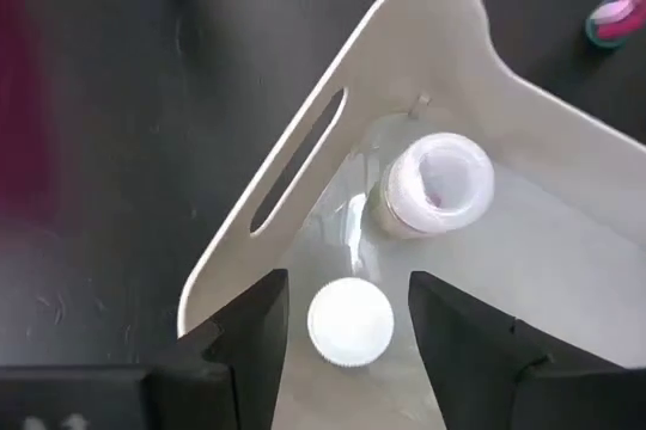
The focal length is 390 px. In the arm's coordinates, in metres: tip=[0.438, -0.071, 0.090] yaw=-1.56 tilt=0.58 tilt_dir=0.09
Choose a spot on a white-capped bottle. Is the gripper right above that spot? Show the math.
White-capped bottle: pixel (351, 321)
Where the gripper would land: (350, 288)
Offset right in the image ≈ 0.000 m
Offset up in the image ≈ -0.010 m
Image right, in the arm's axes = (cos(yaw), sin(yaw)) = (cos(-1.56), sin(-1.56)) = (0.011, -1.000)
Image up, in the arm's axes = (-sin(yaw), cos(yaw)) = (1.000, 0.011)
Move = offset right × image right + offset up × image up = 0.000 × (0.011, -1.000) + (-0.010) × (1.000, 0.011) = (-0.010, 0.000) m
Target = tip + move = (0.438, -0.071) + (-0.010, 0.000) = (0.428, -0.071) m
Distance to move = √((-0.010)² + 0.000²) = 0.010 m
Lined up (within 0.02 m)? 0.010 < 0.02, so yes
